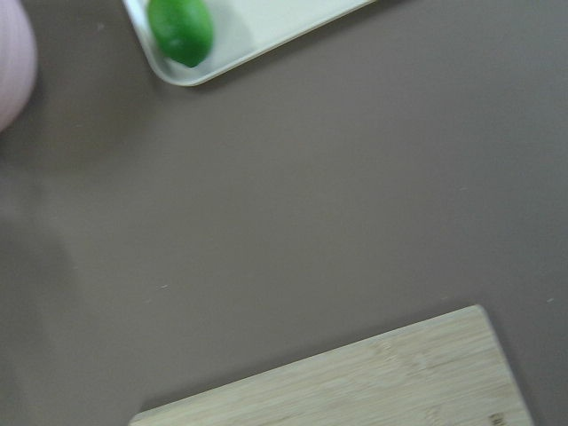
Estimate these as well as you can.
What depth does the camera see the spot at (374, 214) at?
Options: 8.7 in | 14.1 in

14.1 in

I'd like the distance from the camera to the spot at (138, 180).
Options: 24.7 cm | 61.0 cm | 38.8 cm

38.8 cm

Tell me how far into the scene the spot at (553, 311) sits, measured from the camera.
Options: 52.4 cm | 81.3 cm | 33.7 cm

33.7 cm

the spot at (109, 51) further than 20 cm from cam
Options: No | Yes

Yes

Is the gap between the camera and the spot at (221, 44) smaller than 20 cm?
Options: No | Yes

No

